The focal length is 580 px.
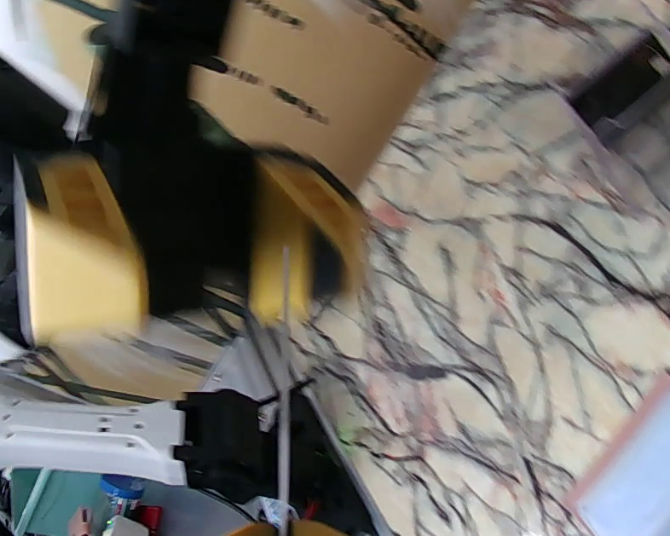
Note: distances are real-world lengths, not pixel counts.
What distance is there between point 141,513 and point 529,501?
0.631 m

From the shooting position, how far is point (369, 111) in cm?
73.1

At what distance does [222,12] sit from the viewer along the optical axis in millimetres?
186

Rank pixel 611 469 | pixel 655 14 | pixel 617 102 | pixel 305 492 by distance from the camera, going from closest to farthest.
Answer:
1. pixel 611 469
2. pixel 617 102
3. pixel 655 14
4. pixel 305 492

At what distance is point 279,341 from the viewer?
2.313 ft

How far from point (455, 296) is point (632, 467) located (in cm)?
23.3

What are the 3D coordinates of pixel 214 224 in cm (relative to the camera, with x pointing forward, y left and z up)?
(21.9, 4.7, 1.7)

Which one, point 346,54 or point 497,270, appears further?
point 346,54

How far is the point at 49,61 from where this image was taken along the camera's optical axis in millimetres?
565

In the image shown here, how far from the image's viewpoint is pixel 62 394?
2.501ft

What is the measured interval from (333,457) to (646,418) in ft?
1.018

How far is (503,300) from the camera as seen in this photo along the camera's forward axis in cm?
44.7

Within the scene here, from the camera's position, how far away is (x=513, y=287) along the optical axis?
444 millimetres

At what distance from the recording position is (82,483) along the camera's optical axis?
2.601ft

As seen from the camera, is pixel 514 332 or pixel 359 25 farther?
pixel 359 25

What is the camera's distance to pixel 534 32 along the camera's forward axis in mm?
528

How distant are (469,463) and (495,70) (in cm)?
39.0

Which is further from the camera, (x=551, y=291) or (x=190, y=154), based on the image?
(x=551, y=291)

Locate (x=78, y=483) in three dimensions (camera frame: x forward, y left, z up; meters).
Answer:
(0.792, 0.395, -0.351)

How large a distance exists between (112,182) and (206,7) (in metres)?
0.071

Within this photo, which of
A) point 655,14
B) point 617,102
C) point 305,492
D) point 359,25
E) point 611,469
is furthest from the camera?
point 359,25

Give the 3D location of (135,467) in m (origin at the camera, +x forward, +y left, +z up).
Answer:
(0.433, 0.161, -0.168)

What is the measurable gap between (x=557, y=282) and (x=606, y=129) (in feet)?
0.390
